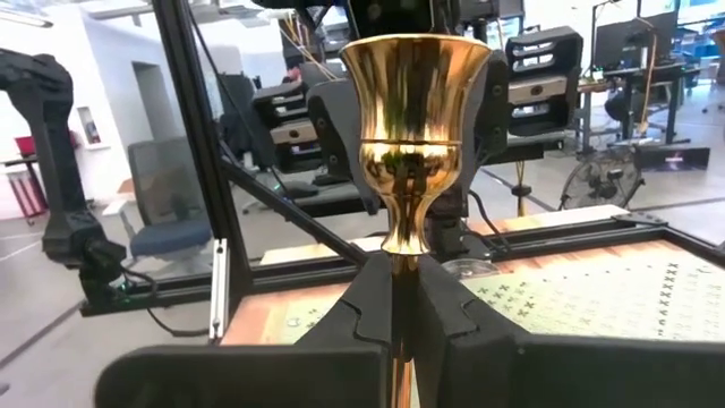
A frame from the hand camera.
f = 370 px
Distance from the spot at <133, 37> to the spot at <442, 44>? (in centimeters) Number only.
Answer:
630
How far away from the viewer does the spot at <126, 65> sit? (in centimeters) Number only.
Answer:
493
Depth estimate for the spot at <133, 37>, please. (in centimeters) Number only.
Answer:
503
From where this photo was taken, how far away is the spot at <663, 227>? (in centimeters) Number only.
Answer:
63
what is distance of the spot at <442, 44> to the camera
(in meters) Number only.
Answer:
0.08
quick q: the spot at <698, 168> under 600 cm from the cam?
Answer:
Yes.
